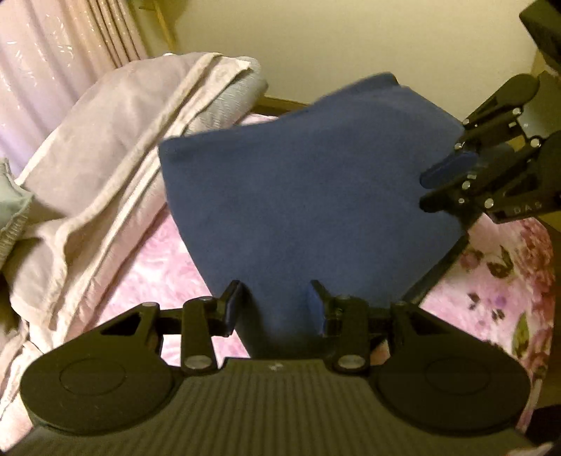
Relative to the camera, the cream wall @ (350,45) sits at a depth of 101.0 cm.
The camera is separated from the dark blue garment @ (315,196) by 19.8 cm.
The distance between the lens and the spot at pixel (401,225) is 18.2 cm.
